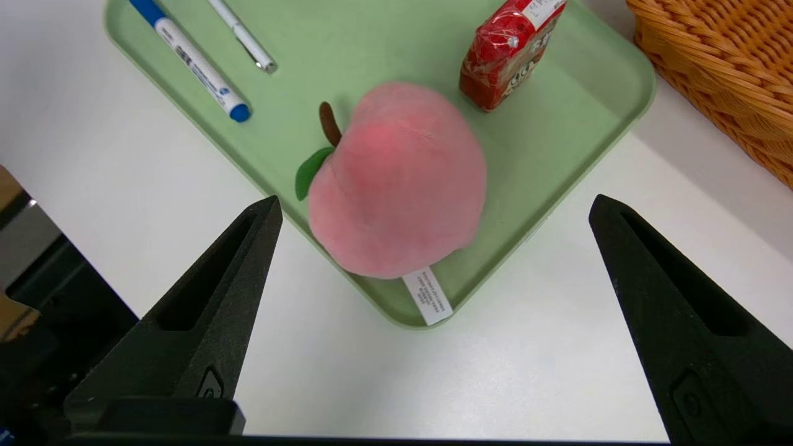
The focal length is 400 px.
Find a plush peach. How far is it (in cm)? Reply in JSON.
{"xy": [400, 180], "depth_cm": 21.5}
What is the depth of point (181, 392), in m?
0.063
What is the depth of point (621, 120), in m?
0.292
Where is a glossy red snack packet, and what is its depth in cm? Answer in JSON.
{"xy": [513, 36], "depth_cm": 21.1}
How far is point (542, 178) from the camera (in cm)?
29.4
